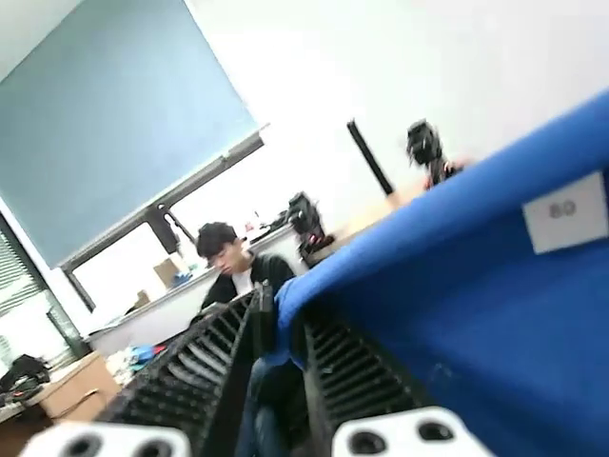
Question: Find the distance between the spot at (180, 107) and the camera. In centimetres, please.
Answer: 214.3 centimetres.

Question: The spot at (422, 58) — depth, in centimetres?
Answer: 174.1 centimetres.

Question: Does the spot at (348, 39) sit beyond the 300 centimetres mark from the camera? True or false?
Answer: False.

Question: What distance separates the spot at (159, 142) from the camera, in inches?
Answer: 87.3 inches.

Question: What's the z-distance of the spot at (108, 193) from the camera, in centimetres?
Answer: 236.3 centimetres.

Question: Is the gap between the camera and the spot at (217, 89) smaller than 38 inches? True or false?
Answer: False.

